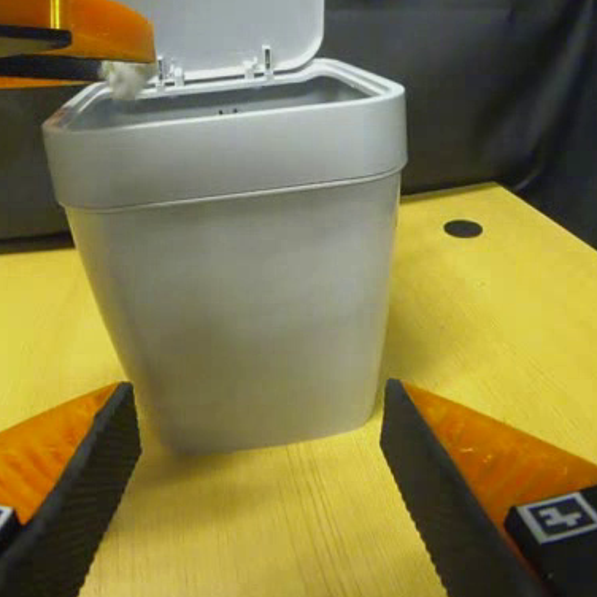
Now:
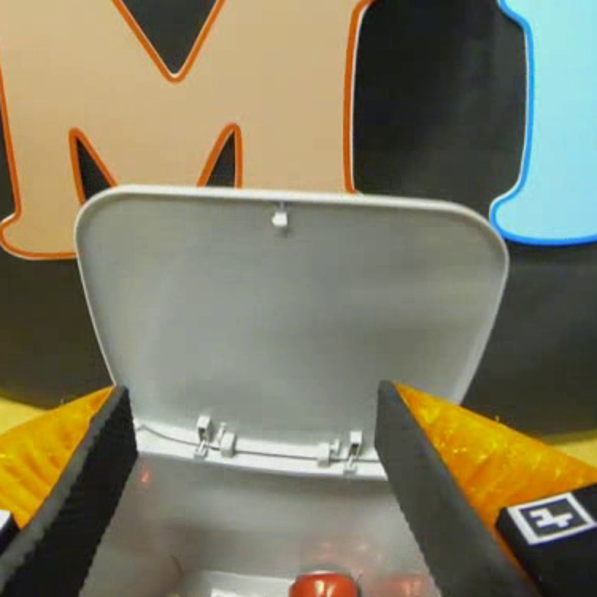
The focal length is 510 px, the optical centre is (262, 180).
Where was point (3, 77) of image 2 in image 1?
out of view
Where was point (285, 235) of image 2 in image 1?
out of view
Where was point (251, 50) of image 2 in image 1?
out of view
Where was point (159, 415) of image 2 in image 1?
[132, 63]
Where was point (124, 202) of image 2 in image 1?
out of view
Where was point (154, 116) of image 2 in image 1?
out of view
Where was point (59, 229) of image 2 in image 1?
hidden
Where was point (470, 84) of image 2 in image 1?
out of view
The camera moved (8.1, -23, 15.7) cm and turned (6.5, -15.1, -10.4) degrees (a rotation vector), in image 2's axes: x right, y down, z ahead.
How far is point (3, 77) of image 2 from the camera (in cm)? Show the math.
Same point in image 1: out of view, so can't triangulate
Depth: about 37.3 cm
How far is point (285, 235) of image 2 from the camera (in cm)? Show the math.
Same point in image 1: out of view, so can't triangulate
Depth: about 19.7 cm
